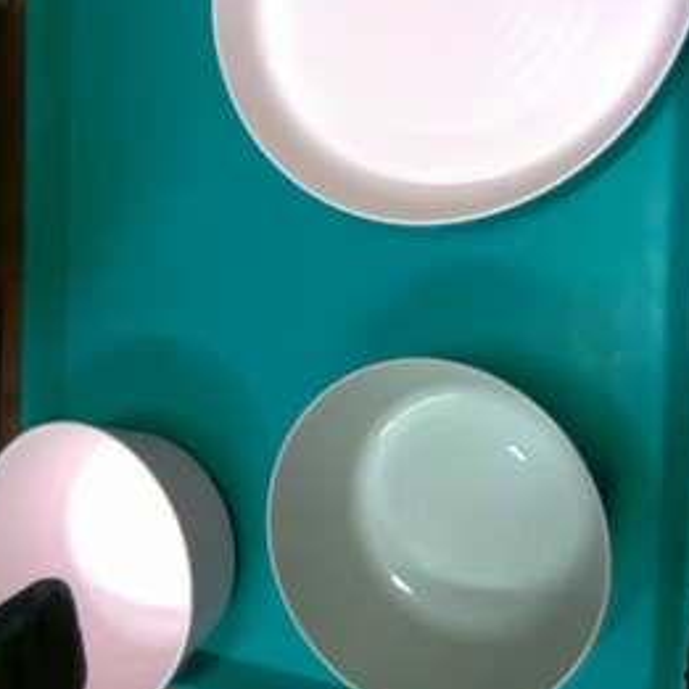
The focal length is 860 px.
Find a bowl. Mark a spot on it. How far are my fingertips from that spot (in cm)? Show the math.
Where the fingertips would meet: pixel (378, 630), depth ~ 9.5 cm
Bowl: pixel (436, 513), depth ~ 32.0 cm
Ahead = object depth - fingertip depth = 32.0 - 9.5 = 22.5 cm
Right of the fingertips ~ 2.1 cm
Down from the fingertips ~ 3.9 cm
Total distance = sqrt(ahead**2 + right**2 + down**2) = sqrt(22.5**2 + 2.1**2 + 3.9**2) = 22.9 cm
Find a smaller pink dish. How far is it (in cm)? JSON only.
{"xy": [104, 518], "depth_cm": 38.7}
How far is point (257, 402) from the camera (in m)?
0.36
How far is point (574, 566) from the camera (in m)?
0.30
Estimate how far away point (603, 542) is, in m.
0.29
